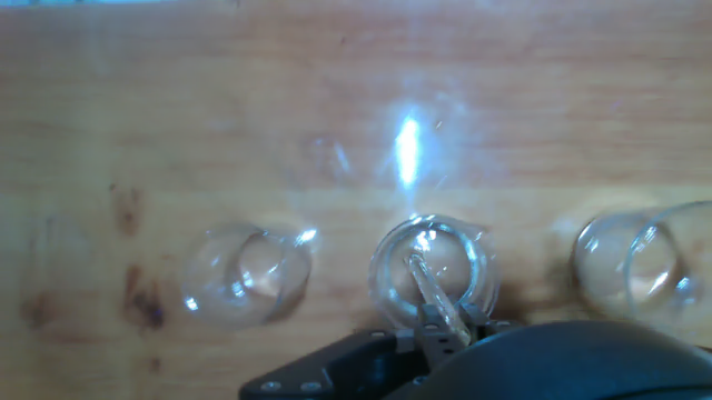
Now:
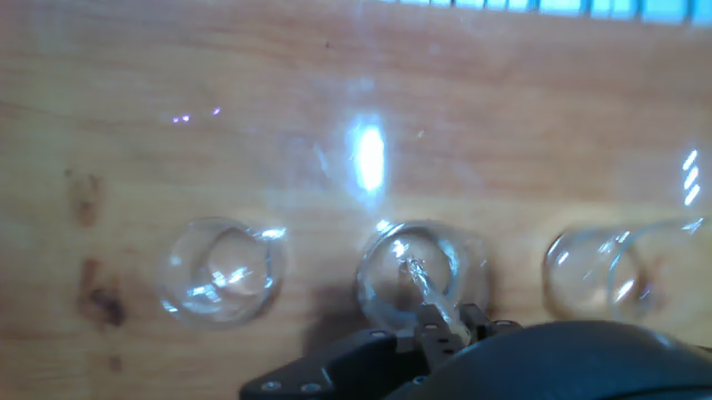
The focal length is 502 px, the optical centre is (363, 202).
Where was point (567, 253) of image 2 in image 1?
[597, 242]
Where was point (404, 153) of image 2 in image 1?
[421, 149]
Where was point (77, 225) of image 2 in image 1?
[118, 234]
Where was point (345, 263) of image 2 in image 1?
[368, 261]
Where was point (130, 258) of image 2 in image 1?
[167, 263]
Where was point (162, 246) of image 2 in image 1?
[195, 250]
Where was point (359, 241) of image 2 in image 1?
[379, 239]
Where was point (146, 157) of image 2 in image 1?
[177, 167]
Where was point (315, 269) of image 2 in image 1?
[339, 267]
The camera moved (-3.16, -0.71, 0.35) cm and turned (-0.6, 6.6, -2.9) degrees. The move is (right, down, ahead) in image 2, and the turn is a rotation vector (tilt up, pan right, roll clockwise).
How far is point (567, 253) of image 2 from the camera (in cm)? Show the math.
In image 1: (597, 242)
Lens distortion: small
Without the rotation = (597, 242) rotated by (0.6, -6.6, 2.9) degrees = (528, 245)
Disparity in x = 528 − 567 = -39 px
Pixels from centre = 528 − 363 = 165 px
Depth = (focal length × move right − pixels from centre × move ahead) / disparity = (502 × (-3.16) − 165 × 0.35) / (-39) = (-1586.32 − 57.75) / (-39) = -1644.07 / (-39) = 42.2 cm
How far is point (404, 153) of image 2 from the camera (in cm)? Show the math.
In image 1: (421, 149)
Lens distortion: small
Without the rotation = (421, 149) rotated by (0.6, -6.6, 2.9) degrees = (366, 146)
Disparity in x = 366 − 404 = -38 px
Pixels from centre = 366 − 363 = 3 px
Depth = (focal length × move right − pixels from centre × move ahead) / disparity = (502 × (-3.16) − 3 × 0.35) / (-38) = (-1586.32 − 1.05) / (-38) = -1587.37 / (-38) = 41.8 cm
